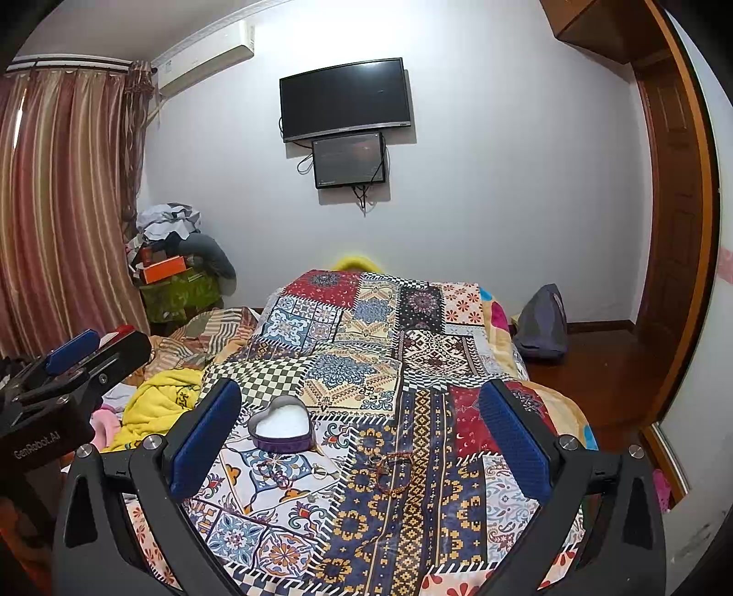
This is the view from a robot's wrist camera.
1. Depth of the spot at (545, 206) from the viewer? Measure in meters. Just the number.
1.32
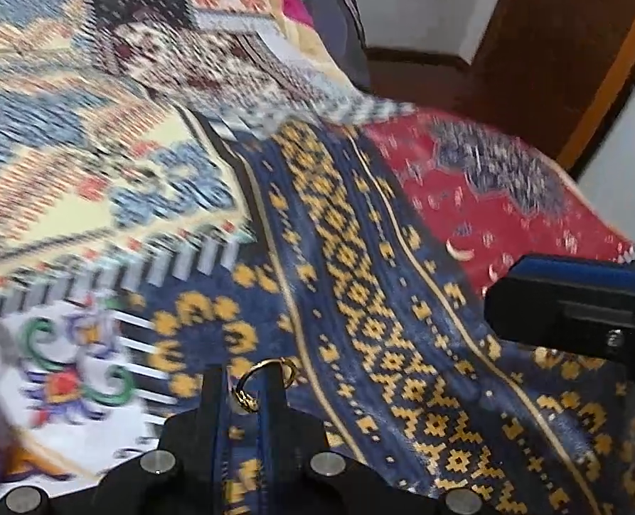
2. Depth of the spot at (312, 491) from the viewer? Measure in meters. Just the number.
0.08
